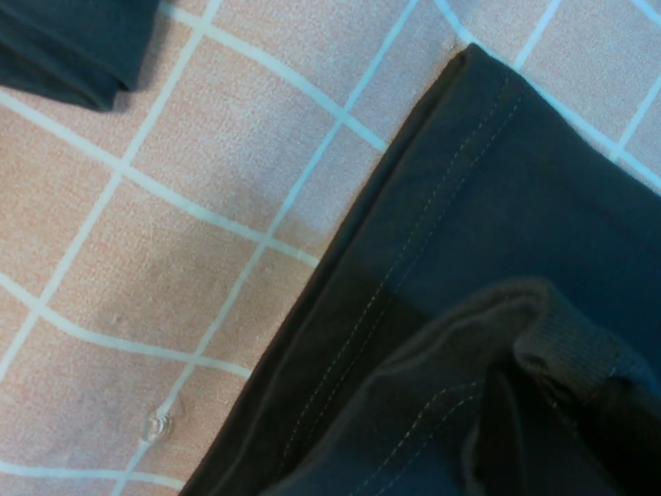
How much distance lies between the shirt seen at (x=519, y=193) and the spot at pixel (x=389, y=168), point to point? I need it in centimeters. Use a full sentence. The direct distance between the shirt seen at (x=519, y=193) and the spot at pixel (x=389, y=168) works out to 4.6 cm.
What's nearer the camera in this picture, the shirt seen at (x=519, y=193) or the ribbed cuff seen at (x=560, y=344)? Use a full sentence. Depth-wise, of the shirt seen at (x=519, y=193) and the ribbed cuff seen at (x=560, y=344), the nearer is the ribbed cuff.
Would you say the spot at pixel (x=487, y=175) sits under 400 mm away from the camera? Yes.
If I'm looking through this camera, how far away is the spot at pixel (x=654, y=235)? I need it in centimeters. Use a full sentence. The estimated depth of the spot at pixel (x=654, y=235) from the camera is 22.3 cm.
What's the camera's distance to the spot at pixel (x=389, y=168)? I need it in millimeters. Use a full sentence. The spot at pixel (x=389, y=168) has a depth from the camera of 189 mm.
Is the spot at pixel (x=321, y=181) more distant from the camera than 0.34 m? No.
